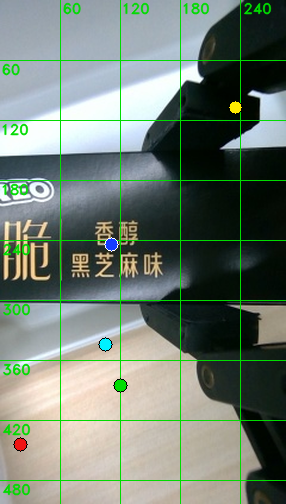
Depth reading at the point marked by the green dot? Depth: 18.1 cm.
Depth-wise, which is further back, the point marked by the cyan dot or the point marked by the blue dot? Farther: the point marked by the cyan dot
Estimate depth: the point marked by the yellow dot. Looks like 7.4 cm.
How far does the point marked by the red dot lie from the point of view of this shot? Close to 17.7 cm.
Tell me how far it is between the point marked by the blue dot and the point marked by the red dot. Looks like 17.7 cm.
